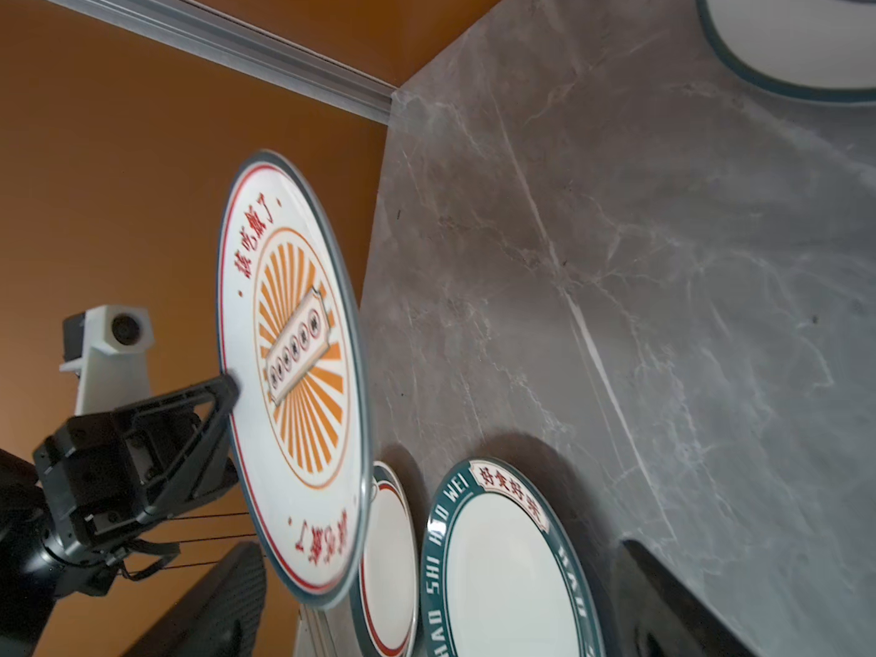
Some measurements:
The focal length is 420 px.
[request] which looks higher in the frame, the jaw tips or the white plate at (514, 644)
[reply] the jaw tips
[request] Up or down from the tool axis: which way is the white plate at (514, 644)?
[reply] down
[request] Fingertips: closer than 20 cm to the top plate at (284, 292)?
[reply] yes
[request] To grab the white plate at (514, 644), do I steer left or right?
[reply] right
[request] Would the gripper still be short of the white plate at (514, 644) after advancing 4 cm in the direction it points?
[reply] yes
